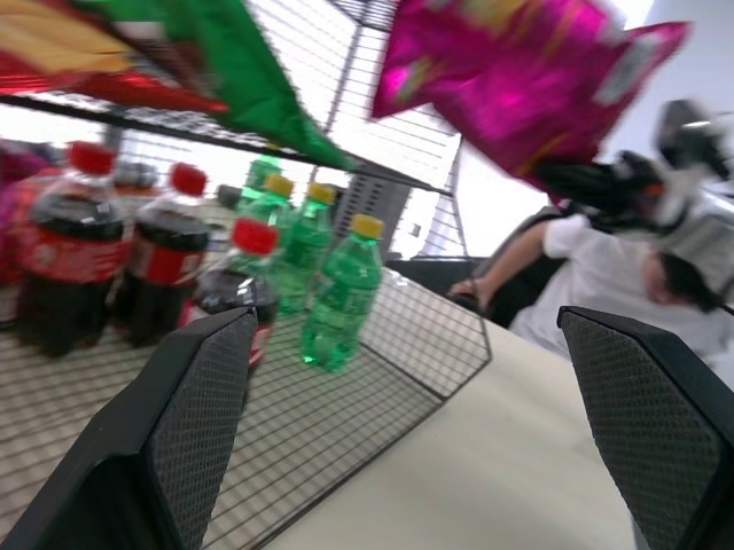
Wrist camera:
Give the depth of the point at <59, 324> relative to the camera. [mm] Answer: Roughly 315 millimeters from the viewpoint.
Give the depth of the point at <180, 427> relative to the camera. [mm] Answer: Roughly 65 millimeters from the viewpoint.
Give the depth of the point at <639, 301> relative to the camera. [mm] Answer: Roughly 926 millimeters from the viewpoint.
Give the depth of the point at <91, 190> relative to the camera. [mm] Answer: Roughly 304 millimeters from the viewpoint.
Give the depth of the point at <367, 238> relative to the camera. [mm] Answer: Roughly 423 millimeters from the viewpoint.
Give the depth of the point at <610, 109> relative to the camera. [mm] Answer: Roughly 318 millimeters from the viewpoint.
